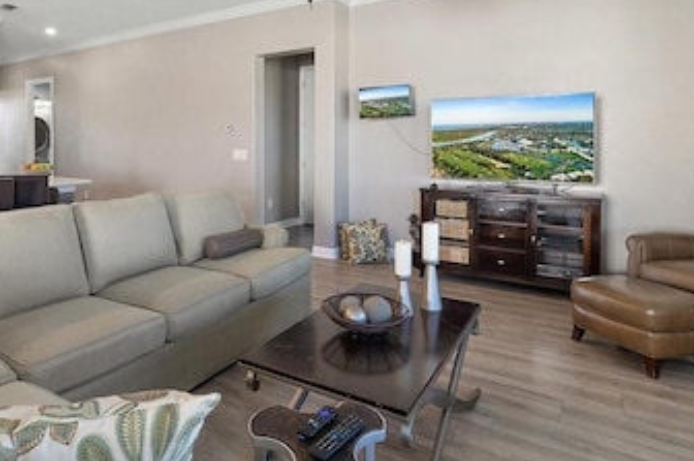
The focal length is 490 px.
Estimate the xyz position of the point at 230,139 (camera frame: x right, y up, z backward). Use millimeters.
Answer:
(-1416, 1114, -5623)

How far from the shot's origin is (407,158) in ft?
16.2

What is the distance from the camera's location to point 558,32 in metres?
4.13

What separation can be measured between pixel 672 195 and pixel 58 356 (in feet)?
13.9

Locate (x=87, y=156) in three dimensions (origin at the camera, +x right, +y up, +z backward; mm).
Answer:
(-3910, 1134, -6866)

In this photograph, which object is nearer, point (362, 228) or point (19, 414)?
point (19, 414)

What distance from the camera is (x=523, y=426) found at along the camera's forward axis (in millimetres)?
2351

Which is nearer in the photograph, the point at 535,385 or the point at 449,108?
the point at 535,385

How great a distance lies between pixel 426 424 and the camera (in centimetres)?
233

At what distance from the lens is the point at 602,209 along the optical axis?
4.14 m

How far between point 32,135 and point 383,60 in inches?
255

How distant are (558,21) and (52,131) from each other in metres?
7.19

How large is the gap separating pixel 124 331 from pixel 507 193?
323cm

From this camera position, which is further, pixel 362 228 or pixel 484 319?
pixel 362 228

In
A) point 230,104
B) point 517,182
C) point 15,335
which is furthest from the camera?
point 230,104

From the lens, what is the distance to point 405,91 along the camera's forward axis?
15.4 ft

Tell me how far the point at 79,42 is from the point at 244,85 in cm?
320

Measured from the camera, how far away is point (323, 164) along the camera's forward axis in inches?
200

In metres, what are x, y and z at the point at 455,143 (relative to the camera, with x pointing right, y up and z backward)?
(0.96, 0.84, -4.55)

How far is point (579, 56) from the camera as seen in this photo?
411cm

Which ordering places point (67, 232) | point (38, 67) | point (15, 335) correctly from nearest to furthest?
1. point (15, 335)
2. point (67, 232)
3. point (38, 67)

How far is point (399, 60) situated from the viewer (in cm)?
479

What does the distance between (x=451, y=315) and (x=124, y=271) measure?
166cm
